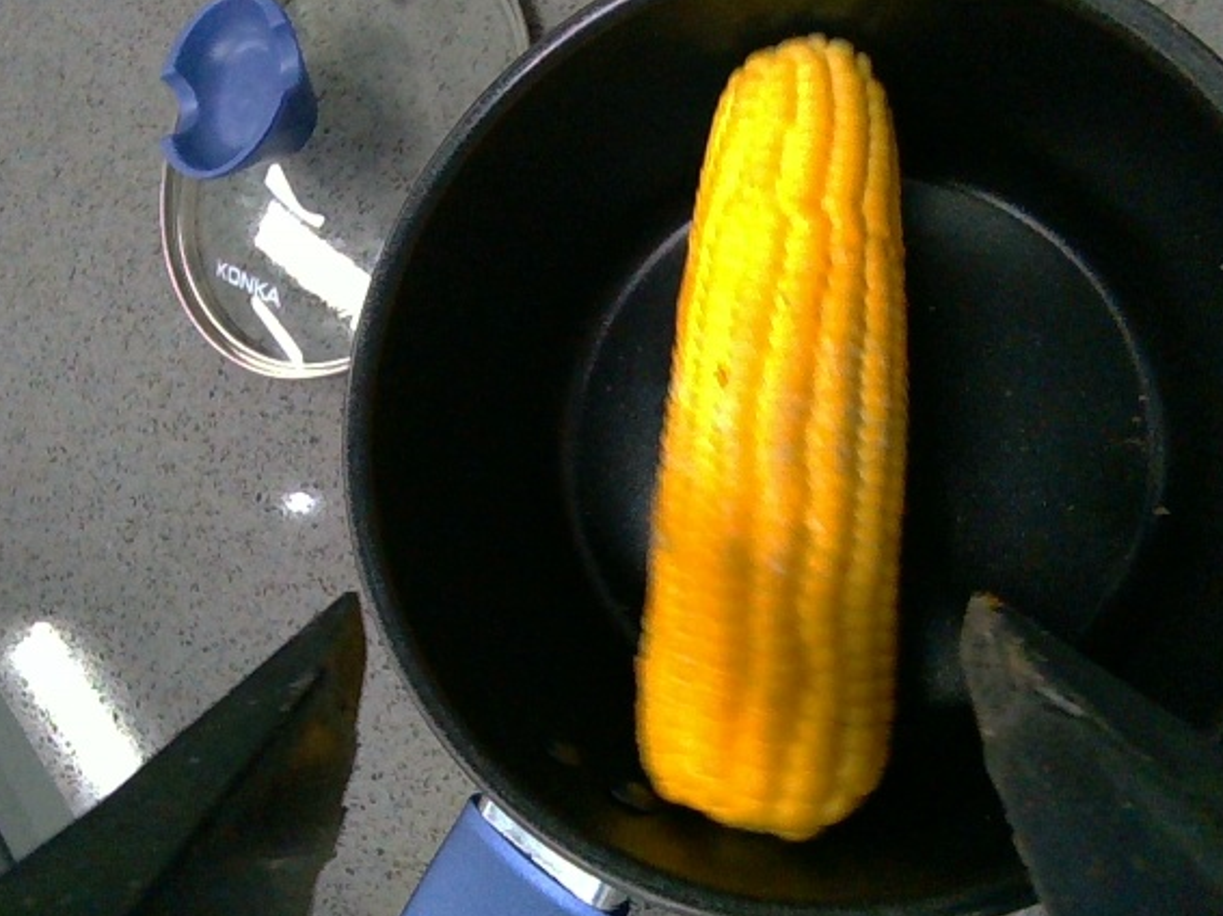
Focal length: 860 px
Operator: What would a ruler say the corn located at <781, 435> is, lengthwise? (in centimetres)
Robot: 16.0 cm
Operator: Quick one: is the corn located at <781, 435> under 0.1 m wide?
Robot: yes
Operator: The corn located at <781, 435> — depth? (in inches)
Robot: 6.5 in
